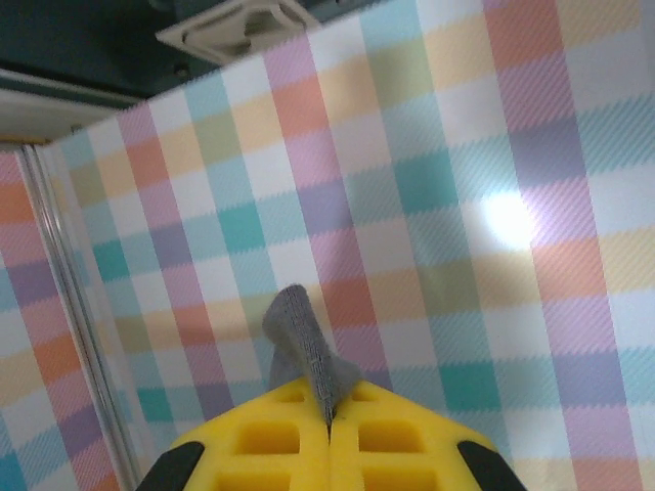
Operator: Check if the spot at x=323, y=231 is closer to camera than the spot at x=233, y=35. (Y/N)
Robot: Y.
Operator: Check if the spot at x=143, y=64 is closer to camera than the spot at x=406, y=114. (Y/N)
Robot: N.
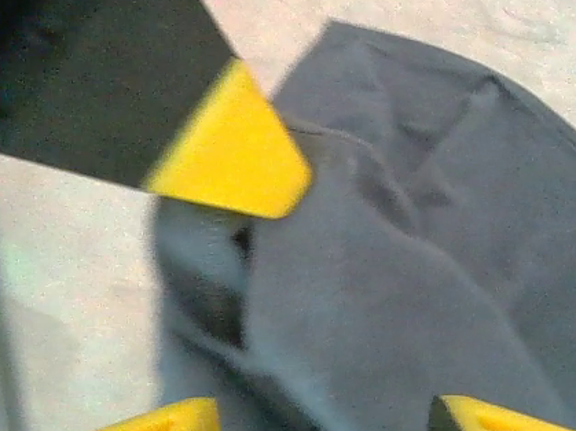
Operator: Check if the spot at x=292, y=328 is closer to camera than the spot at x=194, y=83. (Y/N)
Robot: N.
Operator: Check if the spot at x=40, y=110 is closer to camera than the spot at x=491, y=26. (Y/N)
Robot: Y.
